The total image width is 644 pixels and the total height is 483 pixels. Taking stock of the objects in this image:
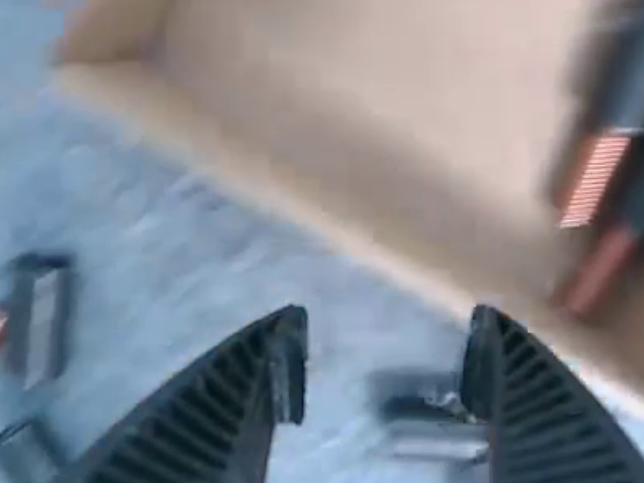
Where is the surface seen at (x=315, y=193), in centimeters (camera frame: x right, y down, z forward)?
(-0.2, -1.2, 18.3)

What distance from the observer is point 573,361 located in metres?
0.167

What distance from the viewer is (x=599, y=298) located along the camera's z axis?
0.203 m

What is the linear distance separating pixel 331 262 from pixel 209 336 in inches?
1.72

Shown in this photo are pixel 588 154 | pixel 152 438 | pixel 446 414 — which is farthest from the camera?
pixel 446 414

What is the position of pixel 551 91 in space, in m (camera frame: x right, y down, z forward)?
(0.064, -0.042, 0.196)

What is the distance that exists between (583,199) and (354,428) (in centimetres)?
9.6

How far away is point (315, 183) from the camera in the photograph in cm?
20.0

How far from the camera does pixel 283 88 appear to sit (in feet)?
0.666

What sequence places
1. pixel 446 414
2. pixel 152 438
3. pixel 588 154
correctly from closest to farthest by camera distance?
pixel 152 438 < pixel 588 154 < pixel 446 414

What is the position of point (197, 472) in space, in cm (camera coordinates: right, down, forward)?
(-1.5, 2.8, 9.3)

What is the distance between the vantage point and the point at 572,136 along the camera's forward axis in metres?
0.198

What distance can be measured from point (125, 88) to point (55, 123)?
5.0cm

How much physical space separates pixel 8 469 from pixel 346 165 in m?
0.132

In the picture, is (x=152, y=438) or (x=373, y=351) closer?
(x=152, y=438)

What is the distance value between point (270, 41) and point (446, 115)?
0.175 feet

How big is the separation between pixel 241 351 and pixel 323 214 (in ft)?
0.181

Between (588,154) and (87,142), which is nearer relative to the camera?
(588,154)

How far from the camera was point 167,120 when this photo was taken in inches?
6.70

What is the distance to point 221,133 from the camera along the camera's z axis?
0.636 feet

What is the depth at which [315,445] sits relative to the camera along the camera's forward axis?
8.94 inches

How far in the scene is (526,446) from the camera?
0.302ft
